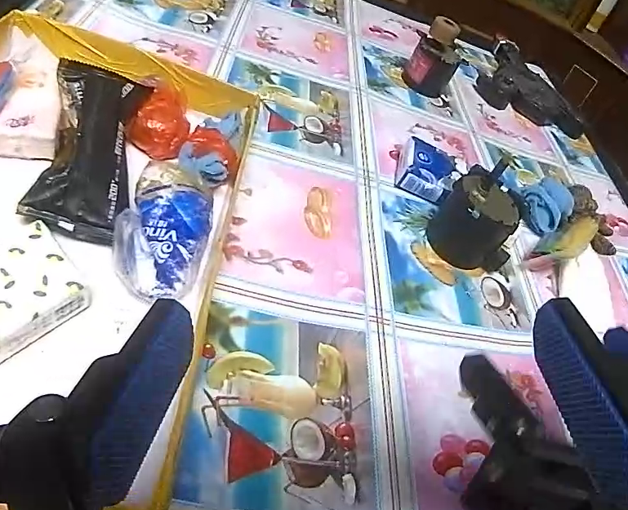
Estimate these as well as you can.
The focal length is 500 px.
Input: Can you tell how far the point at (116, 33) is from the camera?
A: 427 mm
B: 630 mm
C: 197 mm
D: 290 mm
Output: A
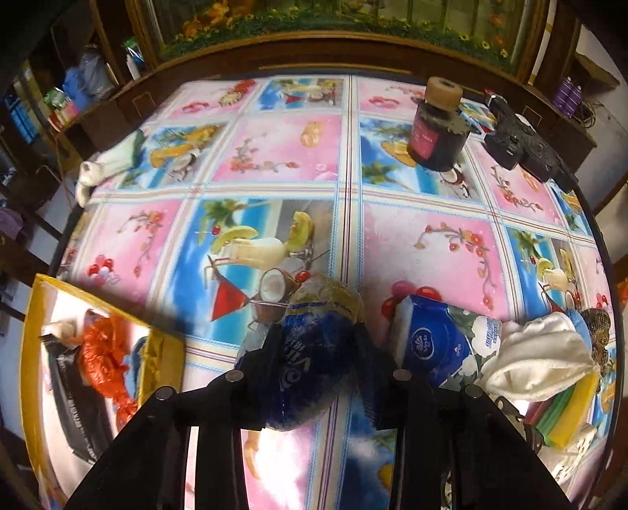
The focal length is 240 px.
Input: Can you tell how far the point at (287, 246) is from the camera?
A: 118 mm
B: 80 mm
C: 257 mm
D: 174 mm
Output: D
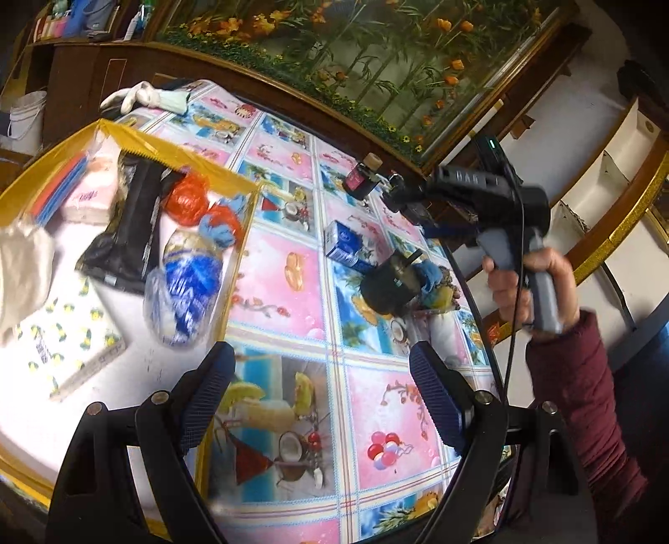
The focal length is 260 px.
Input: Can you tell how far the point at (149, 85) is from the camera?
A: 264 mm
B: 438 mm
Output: A
